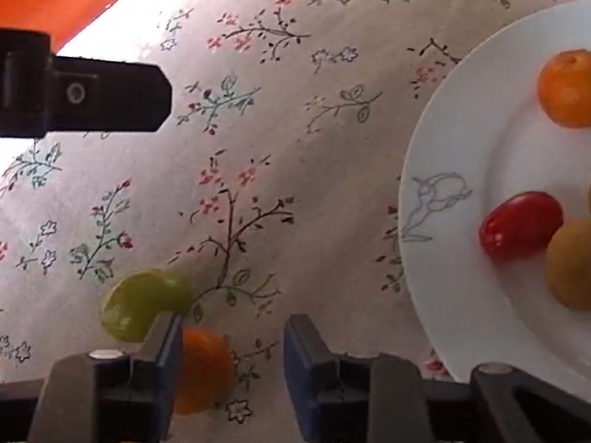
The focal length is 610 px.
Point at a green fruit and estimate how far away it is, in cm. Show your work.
Location: (151, 293)
Endpoints: (105, 327), (182, 278)
Span in pixels = sqrt((182 - 105)**2 + (327 - 278)**2) = 91 px
True span ~ 3.5 cm
Depth = focal length * true span / span in pixels = 610 * 3.5 / 91 = 23.5 cm
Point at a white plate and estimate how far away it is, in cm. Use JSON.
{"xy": [485, 143], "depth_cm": 21.4}
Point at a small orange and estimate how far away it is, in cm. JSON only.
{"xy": [575, 84], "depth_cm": 19.3}
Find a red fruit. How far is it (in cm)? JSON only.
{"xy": [517, 228], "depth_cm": 18.0}
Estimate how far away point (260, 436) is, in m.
0.19
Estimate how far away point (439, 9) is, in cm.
27.8
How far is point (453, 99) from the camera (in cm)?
22.6
